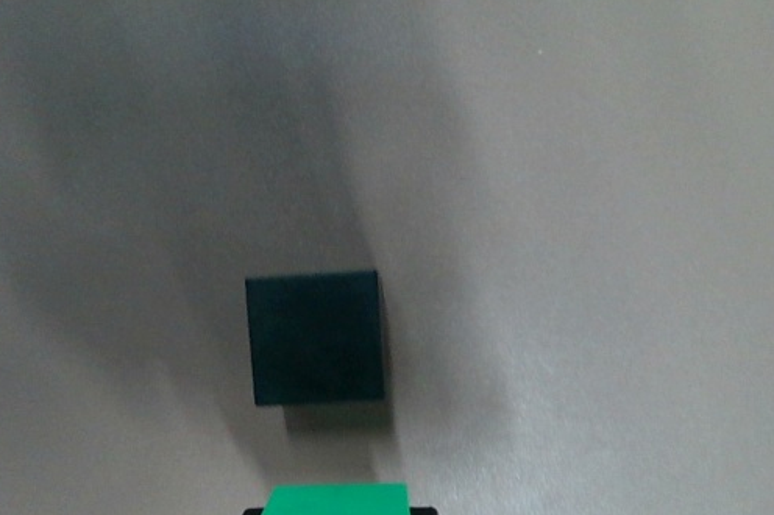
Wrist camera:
Question: Could you tell me the width of the black cube seen at (315,325) in millimeters?
Answer: ~34 mm

